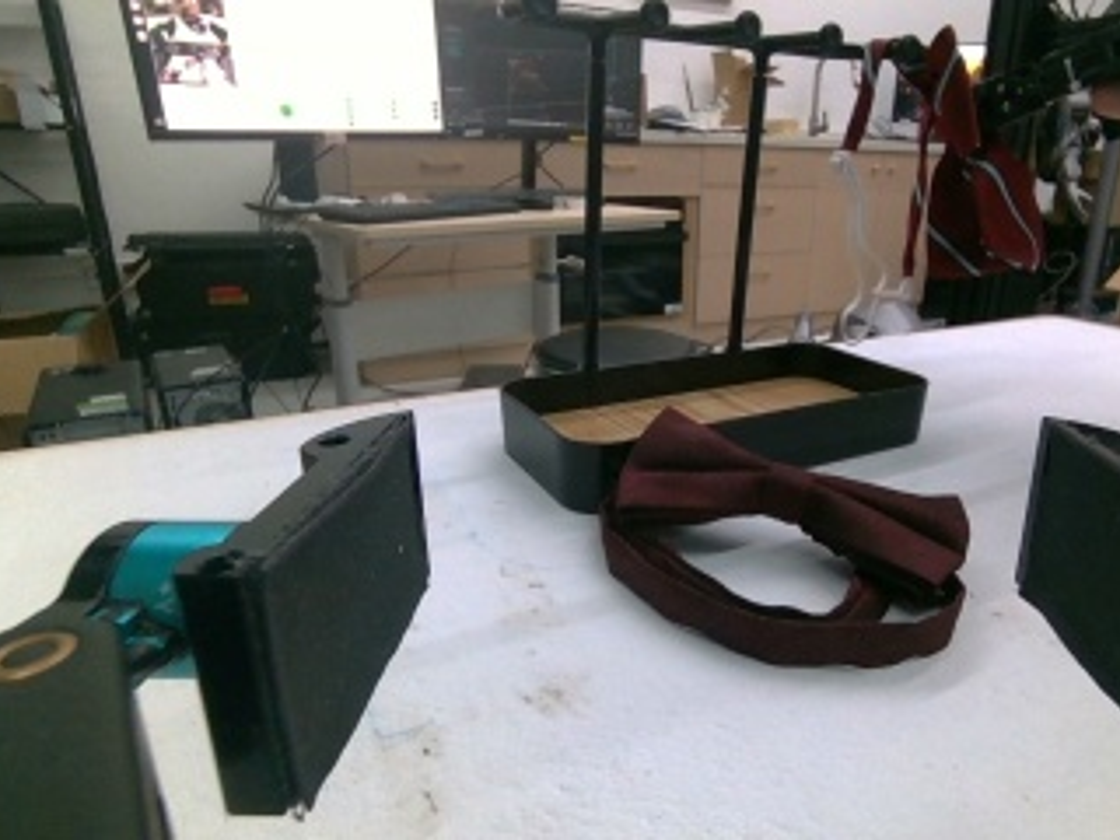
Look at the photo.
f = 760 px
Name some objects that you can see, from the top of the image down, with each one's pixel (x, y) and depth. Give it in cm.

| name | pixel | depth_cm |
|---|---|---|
| computer monitor | [201, 68] | 137.4 |
| computer monitor | [502, 75] | 181.5 |
| wooden drawer cabinet | [372, 166] | 232.9 |
| wooden drawer cabinet | [722, 166] | 272.4 |
| wooden drawer cabinet | [624, 169] | 259.1 |
| black keyboard | [474, 204] | 165.6 |
| maroon bow tie | [978, 215] | 38.0 |
| wooden drawer cabinet | [785, 218] | 292.7 |
| wooden drawer cabinet | [477, 253] | 251.1 |
| wooden drawer cabinet | [775, 288] | 300.2 |
| black jewelry stand | [813, 404] | 33.6 |
| maroon bow tie | [904, 600] | 24.1 |

